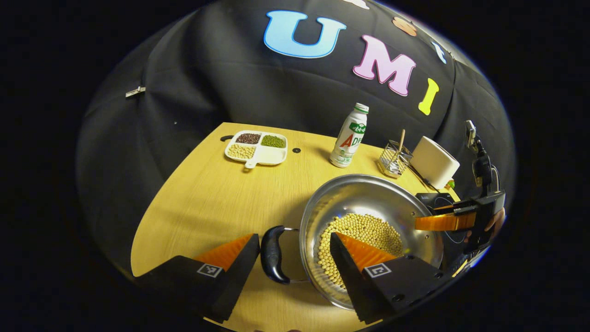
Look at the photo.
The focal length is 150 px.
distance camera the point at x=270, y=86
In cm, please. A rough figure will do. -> 47 cm
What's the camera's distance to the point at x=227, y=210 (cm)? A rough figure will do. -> 23 cm
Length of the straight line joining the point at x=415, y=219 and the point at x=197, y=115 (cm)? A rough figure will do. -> 81 cm
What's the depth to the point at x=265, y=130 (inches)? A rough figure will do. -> 21 in
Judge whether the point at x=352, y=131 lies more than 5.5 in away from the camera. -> Yep
